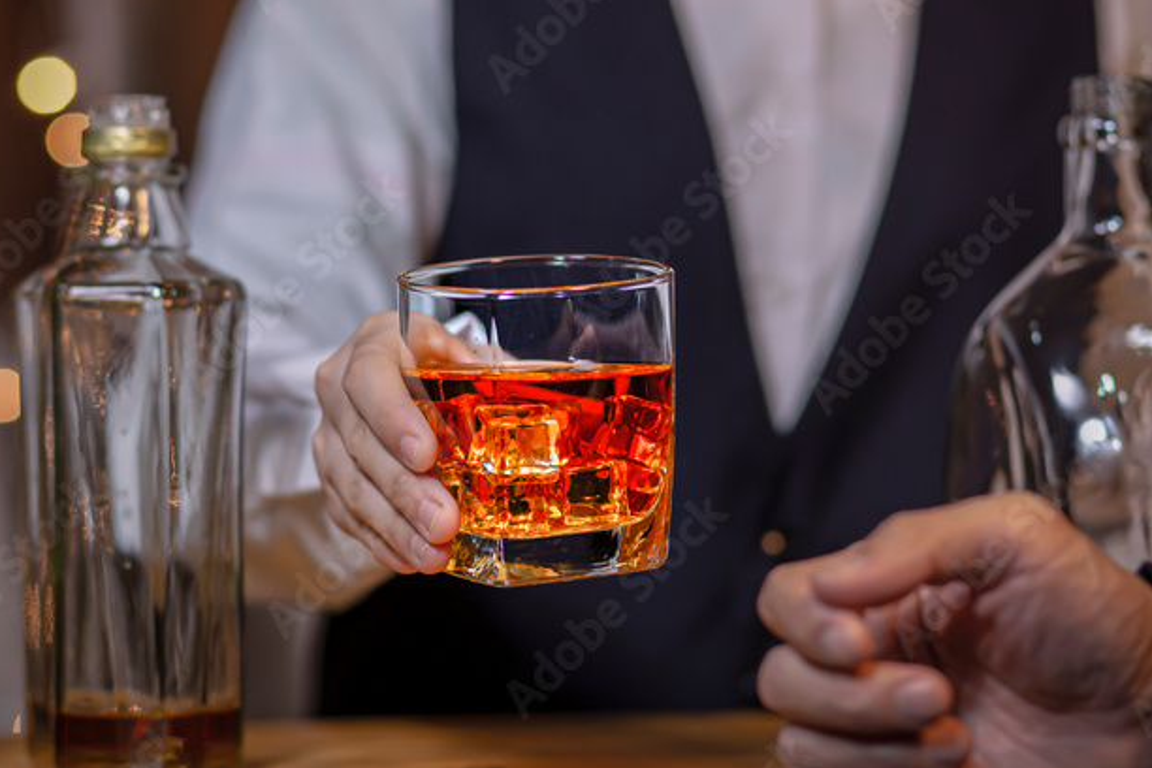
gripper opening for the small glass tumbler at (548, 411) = 9 cm
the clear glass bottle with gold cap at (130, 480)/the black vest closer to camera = the clear glass bottle with gold cap
